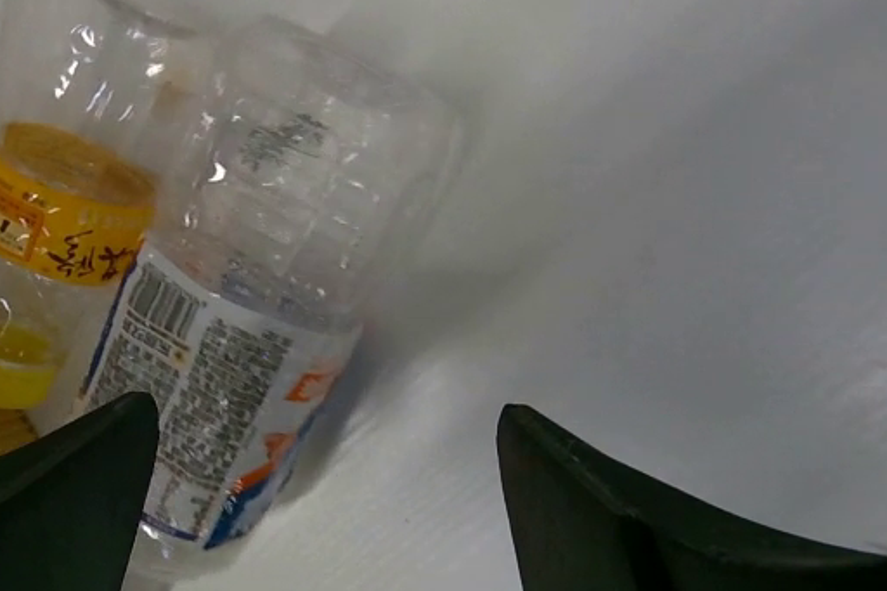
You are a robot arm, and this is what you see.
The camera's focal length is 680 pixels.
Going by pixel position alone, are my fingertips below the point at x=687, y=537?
no

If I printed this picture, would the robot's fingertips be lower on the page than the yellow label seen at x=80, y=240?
yes

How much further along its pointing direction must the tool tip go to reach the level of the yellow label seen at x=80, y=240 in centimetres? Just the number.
6.7

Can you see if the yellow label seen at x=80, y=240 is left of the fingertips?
yes

